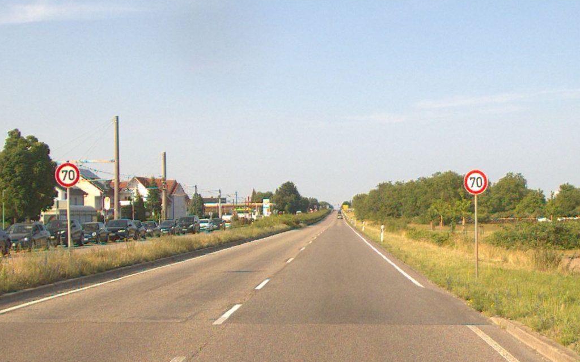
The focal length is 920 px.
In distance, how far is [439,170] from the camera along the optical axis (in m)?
22.5

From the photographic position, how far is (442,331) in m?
12.5

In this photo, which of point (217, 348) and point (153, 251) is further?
point (153, 251)

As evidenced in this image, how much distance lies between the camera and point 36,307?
15.6 m

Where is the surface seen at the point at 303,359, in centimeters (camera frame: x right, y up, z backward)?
(15, -185, -993)

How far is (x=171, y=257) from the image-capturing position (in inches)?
1260

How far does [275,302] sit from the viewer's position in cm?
1670

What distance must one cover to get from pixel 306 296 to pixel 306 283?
11.3 feet

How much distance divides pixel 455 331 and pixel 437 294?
19.4 ft

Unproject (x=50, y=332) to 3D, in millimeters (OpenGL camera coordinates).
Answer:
(-3174, -1924, -12441)

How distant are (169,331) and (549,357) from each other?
5.12 metres

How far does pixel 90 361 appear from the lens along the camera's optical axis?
9.80 m

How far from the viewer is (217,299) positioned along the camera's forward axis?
685 inches

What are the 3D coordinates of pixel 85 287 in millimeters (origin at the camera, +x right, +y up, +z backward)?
(-4392, -2201, -20177)

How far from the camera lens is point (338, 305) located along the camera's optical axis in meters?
16.2

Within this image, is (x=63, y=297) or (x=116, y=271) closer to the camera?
(x=63, y=297)

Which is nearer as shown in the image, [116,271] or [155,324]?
[155,324]

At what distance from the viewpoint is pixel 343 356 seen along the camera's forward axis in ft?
33.4

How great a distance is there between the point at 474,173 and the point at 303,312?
9.12 metres

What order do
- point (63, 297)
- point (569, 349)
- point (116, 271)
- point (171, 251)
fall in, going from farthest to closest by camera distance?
point (171, 251) → point (116, 271) → point (63, 297) → point (569, 349)

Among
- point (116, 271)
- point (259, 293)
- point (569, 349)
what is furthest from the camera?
point (116, 271)

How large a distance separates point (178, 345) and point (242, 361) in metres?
1.38

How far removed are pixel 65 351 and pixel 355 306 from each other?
6350mm
